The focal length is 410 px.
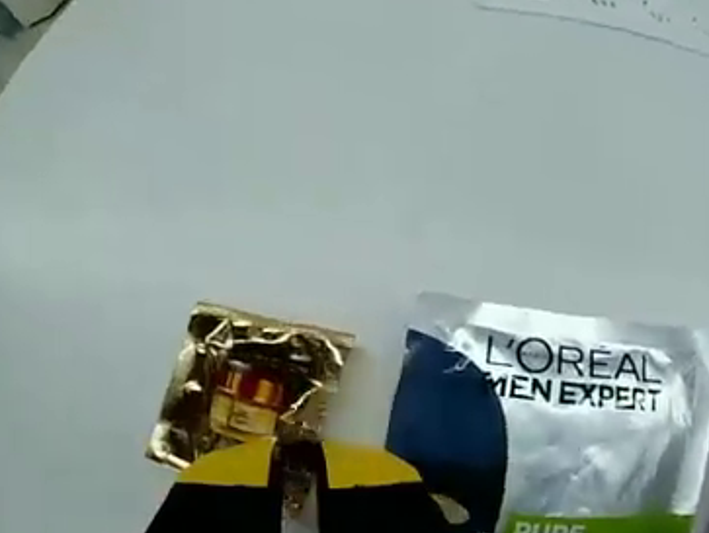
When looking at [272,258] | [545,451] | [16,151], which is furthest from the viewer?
[16,151]

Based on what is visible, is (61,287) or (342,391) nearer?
(342,391)

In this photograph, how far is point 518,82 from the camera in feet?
0.551

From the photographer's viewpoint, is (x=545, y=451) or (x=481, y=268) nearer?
(x=545, y=451)

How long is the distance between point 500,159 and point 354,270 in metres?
0.074

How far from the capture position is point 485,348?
12.6 centimetres

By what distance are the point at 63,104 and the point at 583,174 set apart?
0.330 meters

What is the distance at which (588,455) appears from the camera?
10.7 cm

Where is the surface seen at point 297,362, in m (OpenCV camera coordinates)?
(-0.019, 0.033, 0.138)

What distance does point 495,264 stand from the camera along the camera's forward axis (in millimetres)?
140

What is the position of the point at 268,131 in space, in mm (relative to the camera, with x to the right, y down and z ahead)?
(-38, -62, 180)

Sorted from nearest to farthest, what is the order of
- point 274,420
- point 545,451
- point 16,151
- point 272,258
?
point 545,451 < point 274,420 < point 272,258 < point 16,151

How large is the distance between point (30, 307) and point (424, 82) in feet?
0.756

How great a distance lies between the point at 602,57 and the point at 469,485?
20.5 centimetres

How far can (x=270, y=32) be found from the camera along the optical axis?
211 mm

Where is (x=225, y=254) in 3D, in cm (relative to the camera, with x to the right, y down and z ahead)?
(-5.1, -0.5, 15.9)

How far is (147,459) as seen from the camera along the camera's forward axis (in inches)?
5.18

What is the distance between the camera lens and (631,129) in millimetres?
150

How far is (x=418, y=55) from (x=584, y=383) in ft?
0.530

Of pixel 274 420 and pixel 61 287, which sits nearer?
pixel 274 420

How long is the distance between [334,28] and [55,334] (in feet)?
0.717

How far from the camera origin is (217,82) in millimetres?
202

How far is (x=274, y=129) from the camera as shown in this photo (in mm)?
180
